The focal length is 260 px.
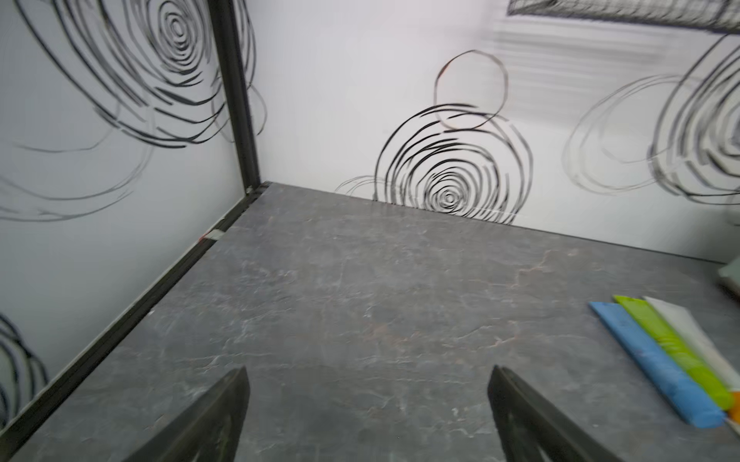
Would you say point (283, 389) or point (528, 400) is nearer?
point (528, 400)

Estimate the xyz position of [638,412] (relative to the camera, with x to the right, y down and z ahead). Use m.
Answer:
(0.283, 0.175, 0.269)

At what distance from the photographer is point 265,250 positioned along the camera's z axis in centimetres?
40.1

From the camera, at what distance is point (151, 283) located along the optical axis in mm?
379

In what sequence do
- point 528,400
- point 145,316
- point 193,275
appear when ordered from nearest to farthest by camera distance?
point 528,400, point 145,316, point 193,275

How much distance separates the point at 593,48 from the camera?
392 mm

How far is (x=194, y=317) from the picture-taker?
0.996 ft

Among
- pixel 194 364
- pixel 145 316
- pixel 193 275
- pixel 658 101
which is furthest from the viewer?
pixel 658 101

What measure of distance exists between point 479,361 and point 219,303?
31.7 centimetres

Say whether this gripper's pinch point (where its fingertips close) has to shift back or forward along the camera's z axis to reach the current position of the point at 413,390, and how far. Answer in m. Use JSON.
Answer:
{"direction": "forward", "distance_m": 0.169}

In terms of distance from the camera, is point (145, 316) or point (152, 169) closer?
point (145, 316)

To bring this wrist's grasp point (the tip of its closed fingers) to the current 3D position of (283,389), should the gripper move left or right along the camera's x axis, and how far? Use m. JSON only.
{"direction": "left", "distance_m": 0.082}

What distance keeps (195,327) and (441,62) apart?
50.3 centimetres

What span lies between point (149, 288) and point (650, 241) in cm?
92.3

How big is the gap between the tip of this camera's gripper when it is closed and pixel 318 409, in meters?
0.188

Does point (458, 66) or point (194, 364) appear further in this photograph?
point (458, 66)

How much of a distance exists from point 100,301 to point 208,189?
0.224 metres

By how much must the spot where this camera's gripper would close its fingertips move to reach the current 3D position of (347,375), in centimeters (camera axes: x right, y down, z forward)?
(-2.1, 8.8, 17.4)

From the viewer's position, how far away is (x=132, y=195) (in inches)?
13.24

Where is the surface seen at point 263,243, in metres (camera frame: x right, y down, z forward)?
(-0.166, 0.015, 0.413)

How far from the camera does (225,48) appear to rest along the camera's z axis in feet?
1.459

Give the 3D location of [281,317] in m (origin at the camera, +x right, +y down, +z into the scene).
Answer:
(-0.105, 0.096, 0.314)

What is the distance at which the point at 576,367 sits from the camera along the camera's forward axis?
11.85 inches

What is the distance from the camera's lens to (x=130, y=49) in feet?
1.015

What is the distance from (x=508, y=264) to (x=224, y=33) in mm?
595

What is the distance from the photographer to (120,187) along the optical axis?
32.2 centimetres

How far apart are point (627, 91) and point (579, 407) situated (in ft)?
1.495
